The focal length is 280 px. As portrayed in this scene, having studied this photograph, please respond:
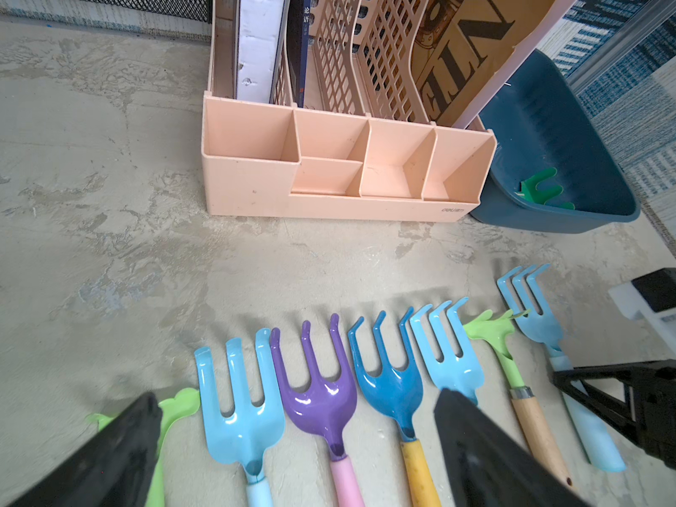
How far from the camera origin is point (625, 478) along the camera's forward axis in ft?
1.13

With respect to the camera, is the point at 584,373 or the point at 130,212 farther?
the point at 584,373

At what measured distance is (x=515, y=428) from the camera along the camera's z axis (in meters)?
0.32

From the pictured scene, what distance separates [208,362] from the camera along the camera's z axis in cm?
23.6

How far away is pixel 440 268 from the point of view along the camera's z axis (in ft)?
1.22

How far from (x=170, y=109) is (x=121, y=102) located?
0.185 feet

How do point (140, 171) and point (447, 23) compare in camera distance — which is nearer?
point (140, 171)

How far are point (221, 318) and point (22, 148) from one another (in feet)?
0.88

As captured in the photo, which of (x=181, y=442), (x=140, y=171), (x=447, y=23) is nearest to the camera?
(x=181, y=442)

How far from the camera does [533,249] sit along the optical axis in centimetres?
44.3

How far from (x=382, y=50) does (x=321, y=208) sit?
26.3 cm

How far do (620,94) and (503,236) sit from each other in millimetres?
535

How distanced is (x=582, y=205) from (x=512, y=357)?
0.972ft

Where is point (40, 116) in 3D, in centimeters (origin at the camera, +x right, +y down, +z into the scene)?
(-32.9, -14.2, 27.0)

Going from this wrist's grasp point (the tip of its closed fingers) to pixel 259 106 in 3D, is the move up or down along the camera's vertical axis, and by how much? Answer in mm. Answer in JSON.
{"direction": "up", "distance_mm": 174}

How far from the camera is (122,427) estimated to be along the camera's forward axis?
0.07 m

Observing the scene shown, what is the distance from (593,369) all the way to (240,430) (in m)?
0.35

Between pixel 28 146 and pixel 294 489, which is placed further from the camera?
pixel 28 146

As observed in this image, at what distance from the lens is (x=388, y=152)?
340 mm

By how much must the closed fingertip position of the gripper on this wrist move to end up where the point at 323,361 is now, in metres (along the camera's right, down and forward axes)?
(-0.004, 0.049, 0.181)

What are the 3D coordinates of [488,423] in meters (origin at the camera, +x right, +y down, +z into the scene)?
(0.040, 0.043, 0.084)

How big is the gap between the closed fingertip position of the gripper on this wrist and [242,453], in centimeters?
17.1

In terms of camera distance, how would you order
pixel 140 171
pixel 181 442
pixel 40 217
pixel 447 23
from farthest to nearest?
pixel 447 23 > pixel 140 171 > pixel 40 217 > pixel 181 442

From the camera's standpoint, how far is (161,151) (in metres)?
0.30

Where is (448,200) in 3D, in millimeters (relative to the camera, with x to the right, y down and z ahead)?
(147, -69, 411)

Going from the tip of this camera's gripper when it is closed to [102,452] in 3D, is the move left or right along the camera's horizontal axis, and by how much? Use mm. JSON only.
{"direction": "left", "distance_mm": 46}

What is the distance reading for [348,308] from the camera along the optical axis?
12.09 inches
